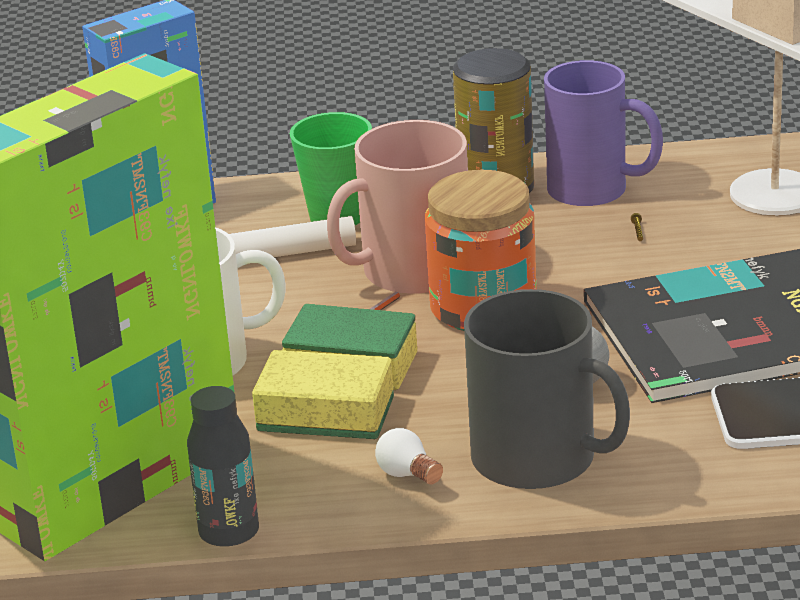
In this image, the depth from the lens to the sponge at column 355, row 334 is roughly 1.67 m.
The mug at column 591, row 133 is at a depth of 1.86 m.
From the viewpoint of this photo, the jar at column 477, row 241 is 1.68 m away.
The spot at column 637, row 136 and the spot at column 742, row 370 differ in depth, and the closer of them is the spot at column 742, row 370.
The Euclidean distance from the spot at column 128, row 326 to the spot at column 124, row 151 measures 0.13 m.
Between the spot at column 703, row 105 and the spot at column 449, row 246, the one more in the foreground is the spot at column 449, row 246.
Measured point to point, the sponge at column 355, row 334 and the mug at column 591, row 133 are 0.32 m apart.
